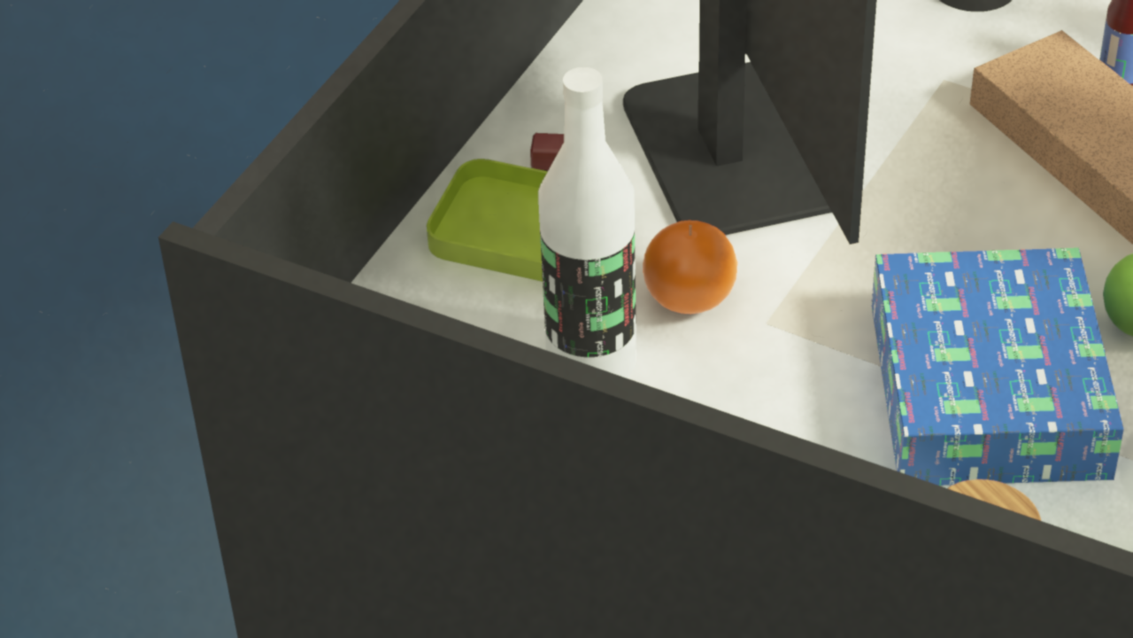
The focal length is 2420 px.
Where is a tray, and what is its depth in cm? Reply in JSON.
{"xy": [489, 219], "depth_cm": 217.1}
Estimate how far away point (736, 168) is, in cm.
220.0
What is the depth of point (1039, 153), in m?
2.199
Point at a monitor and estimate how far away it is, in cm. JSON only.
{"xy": [748, 142], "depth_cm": 222.6}
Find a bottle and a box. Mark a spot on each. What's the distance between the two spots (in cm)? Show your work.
Bottle: pixel (588, 238), depth ≈ 189.8 cm
Box: pixel (994, 367), depth ≈ 194.0 cm
Gap in the image plane ≈ 34.2 cm
Depth gap = 194.0 − 189.8 = 4.2 cm
Distance = √(gap in the image plane² + depth gap²) = √(34.2² + 4.2²) = 34.5 cm
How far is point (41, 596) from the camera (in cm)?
297.0
